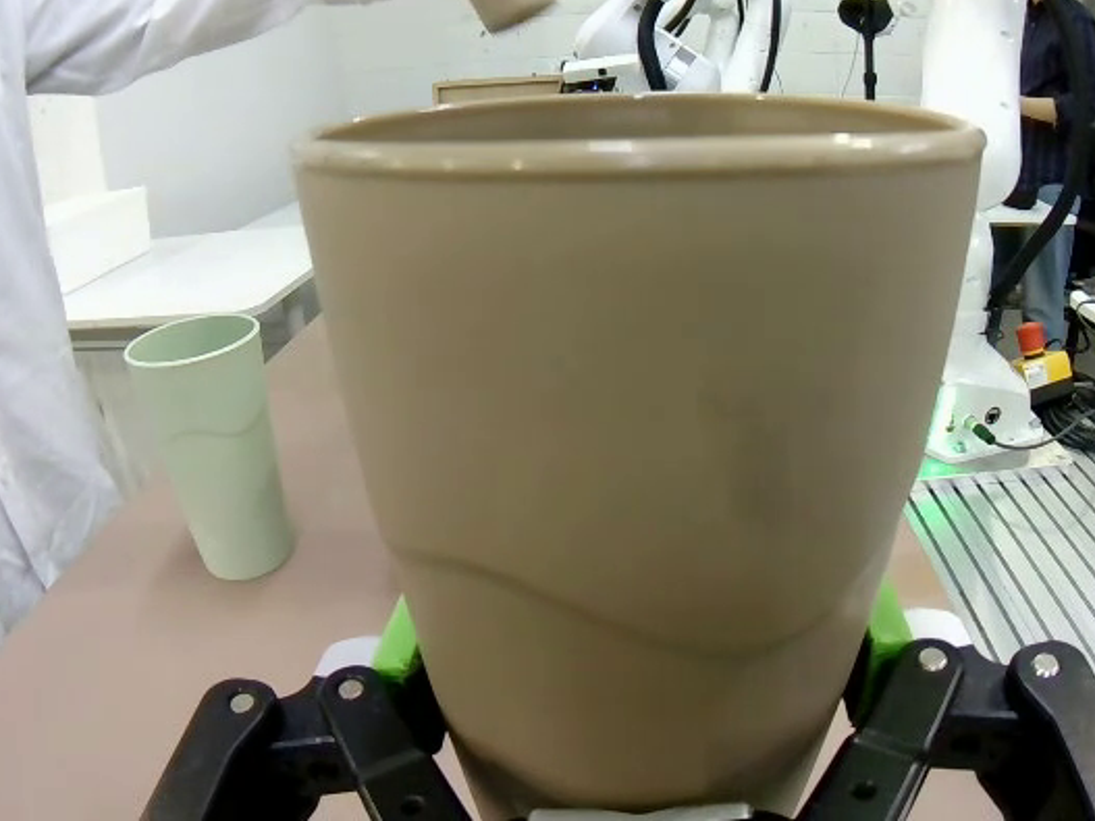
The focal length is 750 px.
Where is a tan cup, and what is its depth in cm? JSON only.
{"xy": [641, 327], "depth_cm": 6.3}
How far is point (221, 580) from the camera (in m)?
0.453
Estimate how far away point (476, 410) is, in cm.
7.0
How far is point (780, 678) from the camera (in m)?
0.088
